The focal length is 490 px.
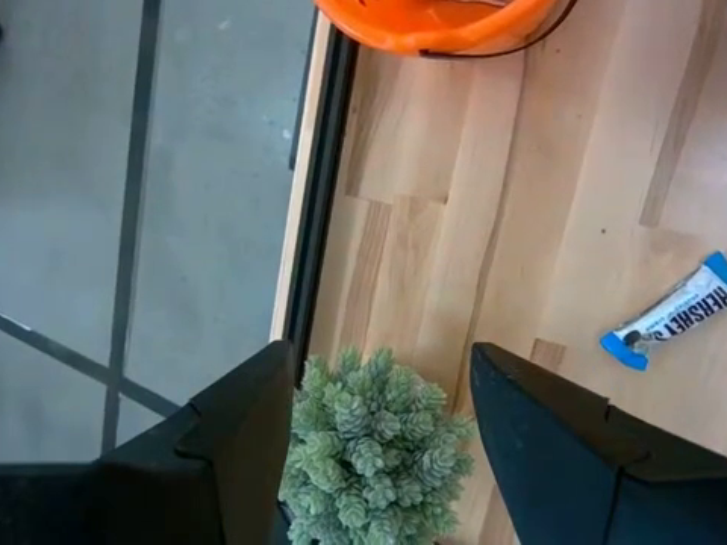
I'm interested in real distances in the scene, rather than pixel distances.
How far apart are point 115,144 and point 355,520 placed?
165.1cm

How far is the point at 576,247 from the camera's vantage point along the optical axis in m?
0.357

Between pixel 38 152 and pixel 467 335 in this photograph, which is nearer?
pixel 467 335

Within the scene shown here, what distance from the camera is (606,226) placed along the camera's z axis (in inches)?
13.70

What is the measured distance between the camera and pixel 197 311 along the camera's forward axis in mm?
1555

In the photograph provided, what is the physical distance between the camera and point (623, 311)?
35.1cm

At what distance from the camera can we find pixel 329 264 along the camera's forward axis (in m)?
0.432

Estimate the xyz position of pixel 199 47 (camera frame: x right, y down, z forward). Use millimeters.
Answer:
(-488, -665, 1427)

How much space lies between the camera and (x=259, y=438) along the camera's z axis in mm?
74

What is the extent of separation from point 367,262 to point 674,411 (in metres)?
0.247

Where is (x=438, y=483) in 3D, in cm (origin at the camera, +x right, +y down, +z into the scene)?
(4.6, 13.0, 30.3)

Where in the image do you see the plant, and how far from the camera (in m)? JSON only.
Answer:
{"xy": [371, 445], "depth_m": 0.294}

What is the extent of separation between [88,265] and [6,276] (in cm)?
49.6

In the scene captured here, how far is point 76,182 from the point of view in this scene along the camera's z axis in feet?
5.554

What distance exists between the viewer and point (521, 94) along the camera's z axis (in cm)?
35.7

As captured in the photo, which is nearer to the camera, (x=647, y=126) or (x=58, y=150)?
(x=647, y=126)

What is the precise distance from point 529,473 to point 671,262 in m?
0.314

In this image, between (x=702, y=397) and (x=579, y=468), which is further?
(x=702, y=397)
